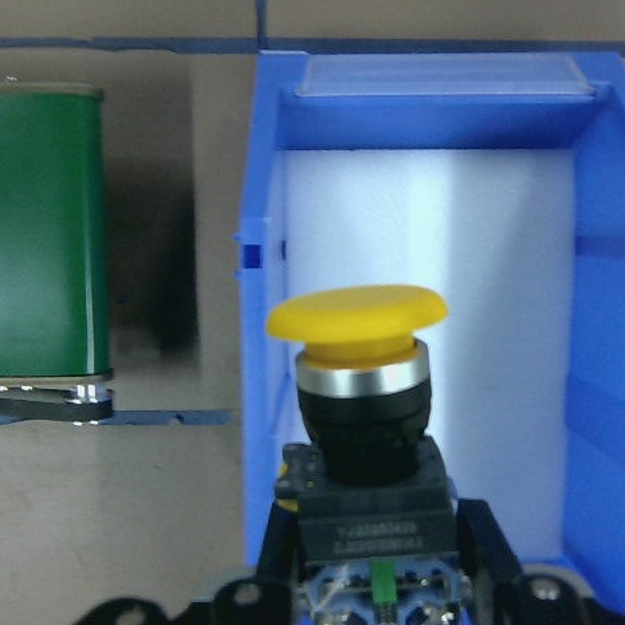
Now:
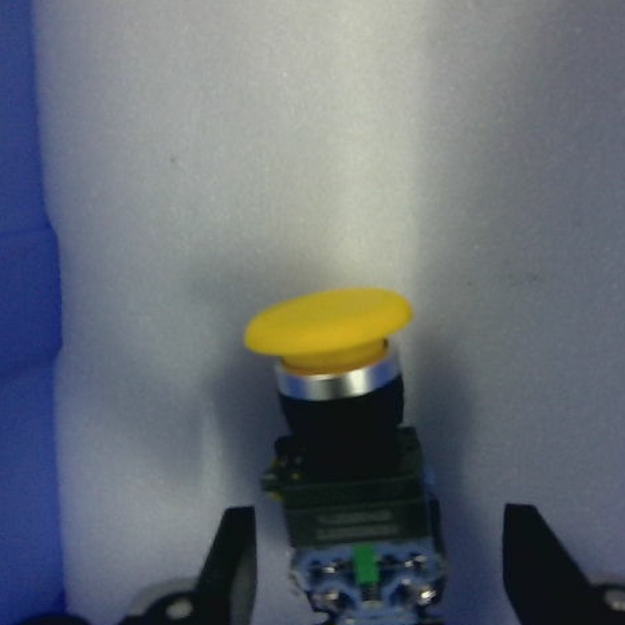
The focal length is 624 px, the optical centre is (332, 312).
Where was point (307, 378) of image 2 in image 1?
moved
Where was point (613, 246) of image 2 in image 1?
[525, 372]
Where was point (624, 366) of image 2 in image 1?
[534, 421]
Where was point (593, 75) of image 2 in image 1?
[511, 306]
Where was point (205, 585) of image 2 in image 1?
on the gripper
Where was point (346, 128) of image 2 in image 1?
hidden
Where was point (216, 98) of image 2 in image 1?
hidden
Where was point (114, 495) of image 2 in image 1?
hidden
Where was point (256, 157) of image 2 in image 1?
hidden
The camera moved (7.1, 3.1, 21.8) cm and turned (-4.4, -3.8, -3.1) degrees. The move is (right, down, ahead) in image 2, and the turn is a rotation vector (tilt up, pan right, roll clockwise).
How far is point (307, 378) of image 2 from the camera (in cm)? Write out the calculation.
In image 1: it moved, so can't triangulate
Depth by eye ≈ 13.5 cm
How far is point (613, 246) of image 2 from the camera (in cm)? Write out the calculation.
In image 1: (525, 372)
Lens distortion: small
Corrected for the turn = (525, 372) rotated by (4.4, 3.8, 3.1) degrees = (568, 336)
Shift in y = 336 - 246 = 90 px
Pixels from centre = 336 - 312 = 24 px
Depth = (focal length × move down - pixels from centre × move ahead) / shift = (624 × 3.1 - 24 × 21.8) / 90 = (1934.4 - 523.2) / 90 = 1411.2 / 90 = 15.7 cm
